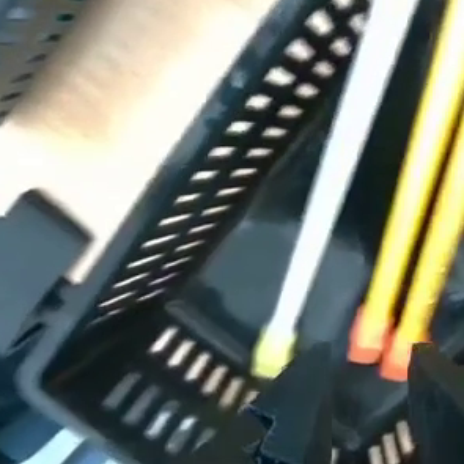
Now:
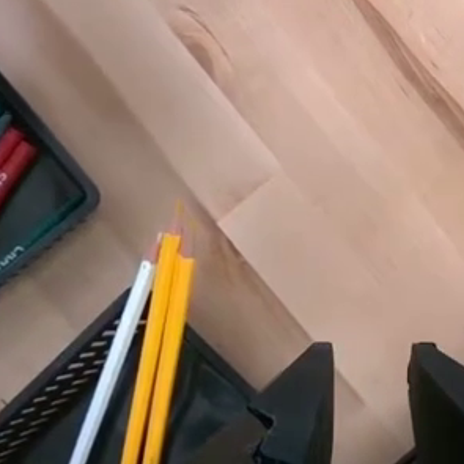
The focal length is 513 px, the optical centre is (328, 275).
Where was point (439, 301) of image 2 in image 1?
out of view
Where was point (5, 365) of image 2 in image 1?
[156, 113]
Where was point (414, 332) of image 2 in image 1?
out of view
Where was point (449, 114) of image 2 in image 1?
out of view
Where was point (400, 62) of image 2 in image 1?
out of view
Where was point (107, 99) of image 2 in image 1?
out of view
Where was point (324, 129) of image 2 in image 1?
out of view
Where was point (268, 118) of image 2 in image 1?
out of view
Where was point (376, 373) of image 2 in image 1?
out of view
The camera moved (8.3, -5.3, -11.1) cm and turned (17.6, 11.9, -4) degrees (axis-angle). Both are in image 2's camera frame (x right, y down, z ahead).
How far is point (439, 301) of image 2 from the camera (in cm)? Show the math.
Match in image 1: out of view, so can't triangulate
Estimated depth ≈ 28.1 cm
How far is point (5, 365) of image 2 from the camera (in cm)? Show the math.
Match in image 1: (156, 113)
Lens distortion: small
With the camera's turn undone = (156, 113) rotated by (-17.6, -11.9, 4) degrees = (47, 253)
Disparity in y = 253 - 365 = -112 px
Pixels from centre = 253 - 275 = -22 px
Depth = (focal length · move down - pixels from centre · move ahead) / disparity = (513 · (-5.3) - (-22) · (-11.1)) / (-112) = (-2718.9 - 244.2) / (-112) = -2963.1 / (-112) = 26.5 cm
